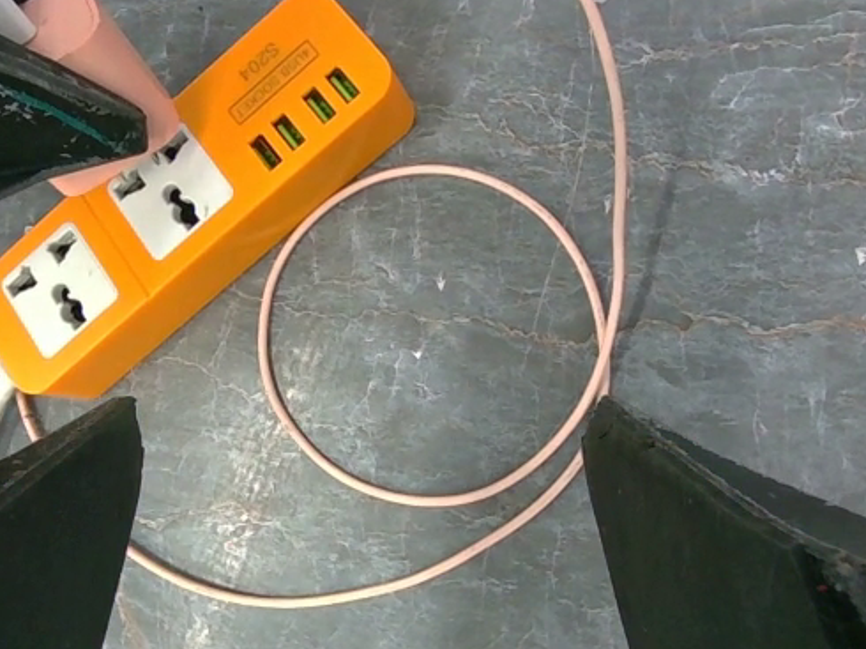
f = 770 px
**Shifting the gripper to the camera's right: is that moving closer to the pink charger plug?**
No

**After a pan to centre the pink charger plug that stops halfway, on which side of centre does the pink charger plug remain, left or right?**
Left

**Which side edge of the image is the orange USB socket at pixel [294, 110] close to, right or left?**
Left

